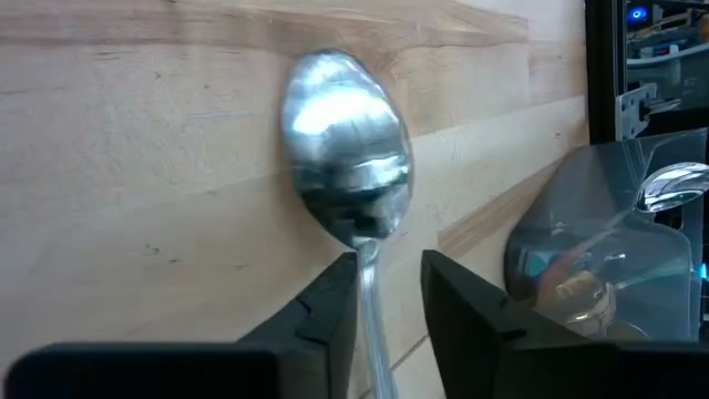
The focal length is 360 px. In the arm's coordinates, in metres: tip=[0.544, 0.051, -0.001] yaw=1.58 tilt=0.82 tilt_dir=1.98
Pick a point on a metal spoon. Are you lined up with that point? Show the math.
Metal spoon: pixel (346, 136)
Where the gripper would land if it went straight down: (358, 259)
Error right in the image ≈ -0.015 m
Error up in the image ≈ 0.038 m
Image right, in the arm's axes = (cos(yaw), sin(yaw)) = (cos(1.58), sin(1.58)) = (-0.009, 1.000)
Image up, in the arm's axes = (-sin(yaw), cos(yaw)) = (-1.000, -0.009)
Move = error right × image right + error up × image up = -0.015 × (-0.009, 1.000) + 0.038 × (-1.000, -0.009) = (-0.038, -0.015) m
New position = tip + move = (0.544, 0.051) + (-0.038, -0.015) = (0.506, 0.036) m
Length of the move = √((-0.038)² + (-0.015)²) = 0.041 m
Lined up (within 0.02 m)? 0.041 ≥ 0.02, so no
